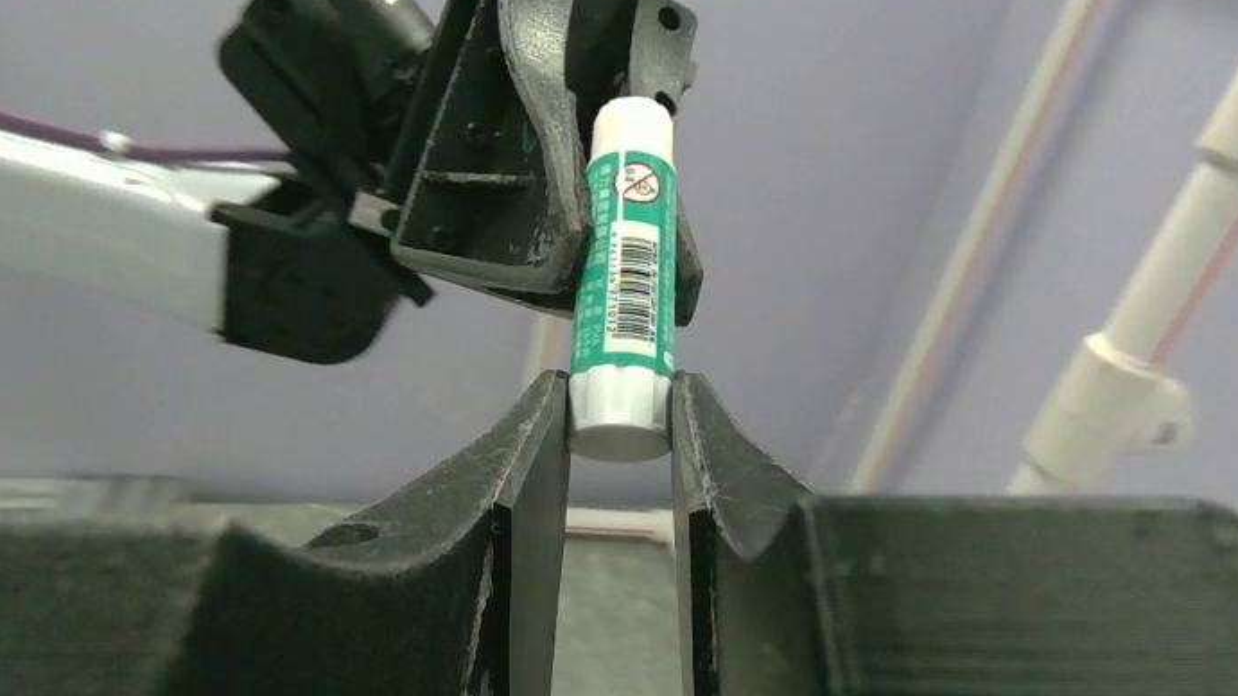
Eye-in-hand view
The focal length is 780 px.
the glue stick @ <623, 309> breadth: 18 millimetres.
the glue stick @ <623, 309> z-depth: 143 millimetres.
